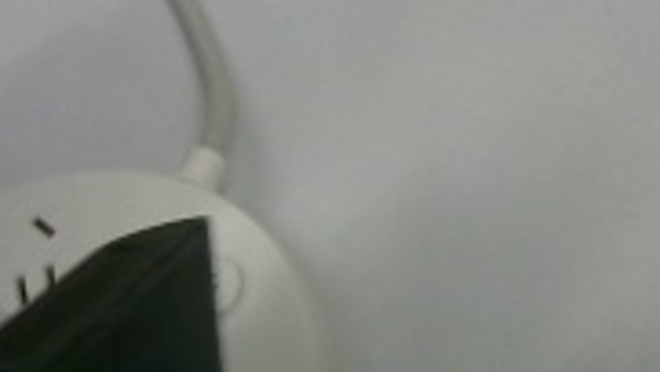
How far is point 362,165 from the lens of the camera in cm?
22.7

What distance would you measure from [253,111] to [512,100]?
77 mm

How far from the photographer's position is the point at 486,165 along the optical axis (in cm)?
21.9

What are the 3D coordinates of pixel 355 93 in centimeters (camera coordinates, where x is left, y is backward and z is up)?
(-0.9, -24.1, 2.8)

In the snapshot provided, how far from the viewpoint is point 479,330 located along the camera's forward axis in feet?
0.636

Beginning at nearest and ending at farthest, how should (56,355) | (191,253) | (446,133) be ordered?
(56,355)
(191,253)
(446,133)

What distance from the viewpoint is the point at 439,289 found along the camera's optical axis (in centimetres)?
20.2

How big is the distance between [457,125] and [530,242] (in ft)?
0.142

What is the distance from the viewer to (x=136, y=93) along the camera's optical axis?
0.844 feet

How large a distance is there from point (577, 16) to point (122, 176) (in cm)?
14.1

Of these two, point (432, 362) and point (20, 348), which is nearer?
point (20, 348)

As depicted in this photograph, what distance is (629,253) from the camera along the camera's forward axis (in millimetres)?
196

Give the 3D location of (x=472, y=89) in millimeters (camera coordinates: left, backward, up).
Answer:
(-43, -234, 29)

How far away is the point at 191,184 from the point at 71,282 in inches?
4.41

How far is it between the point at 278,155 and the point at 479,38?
0.071 m

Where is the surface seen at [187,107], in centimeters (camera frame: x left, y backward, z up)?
(4.1, -25.1, 2.3)

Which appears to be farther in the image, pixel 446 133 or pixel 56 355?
pixel 446 133

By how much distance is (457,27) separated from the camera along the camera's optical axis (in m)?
0.248

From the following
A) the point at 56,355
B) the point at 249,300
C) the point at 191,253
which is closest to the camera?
the point at 56,355

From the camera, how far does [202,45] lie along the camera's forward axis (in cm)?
25.9

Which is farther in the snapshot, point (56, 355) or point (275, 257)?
point (275, 257)

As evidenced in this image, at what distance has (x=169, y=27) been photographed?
0.884 ft
